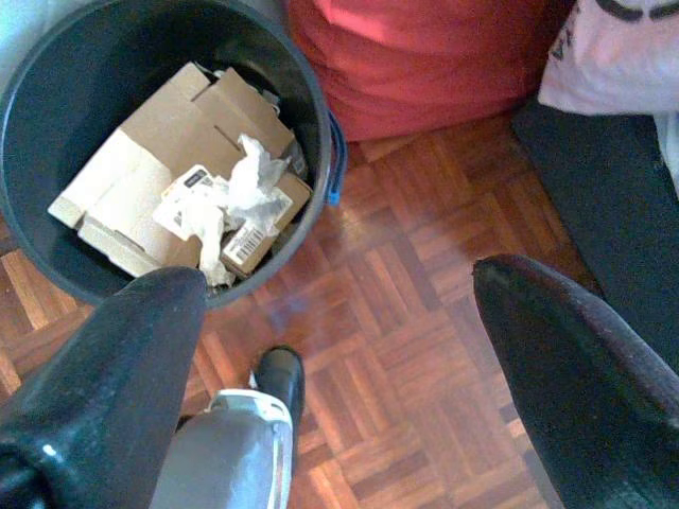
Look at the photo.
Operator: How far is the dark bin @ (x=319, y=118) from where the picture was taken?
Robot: 416 mm
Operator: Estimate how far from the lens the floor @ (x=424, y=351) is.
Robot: 636 mm
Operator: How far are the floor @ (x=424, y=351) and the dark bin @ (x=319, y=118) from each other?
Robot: 383 mm
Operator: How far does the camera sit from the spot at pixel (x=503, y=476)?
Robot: 629 mm
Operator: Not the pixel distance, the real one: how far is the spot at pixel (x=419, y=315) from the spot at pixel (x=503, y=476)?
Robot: 266 mm
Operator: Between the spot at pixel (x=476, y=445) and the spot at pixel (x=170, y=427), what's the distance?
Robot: 647 mm
